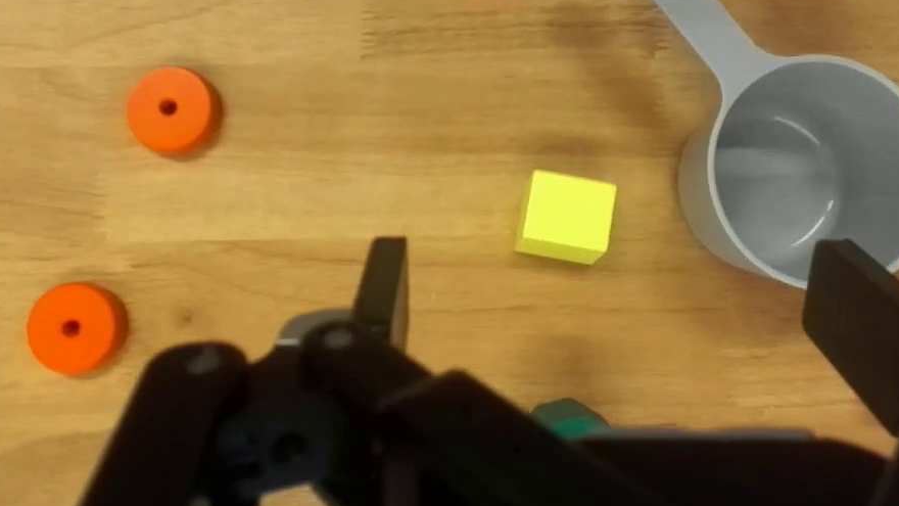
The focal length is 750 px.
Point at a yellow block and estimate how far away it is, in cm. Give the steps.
Pixel: (566, 217)
Edges: (521, 210), (610, 226)
Size in the image = sqrt((610 - 521)^2 + (226 - 210)^2) = 90 px
Actual size ≈ 3.6 cm
Distance = focal length * actual size / size in the image = 750 * 3.6 / 90 = 30.0 cm
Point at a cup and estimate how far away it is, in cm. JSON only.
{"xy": [704, 217], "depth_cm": 28.6}
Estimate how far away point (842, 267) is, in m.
0.146
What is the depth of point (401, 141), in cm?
32.5
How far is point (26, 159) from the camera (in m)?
0.319
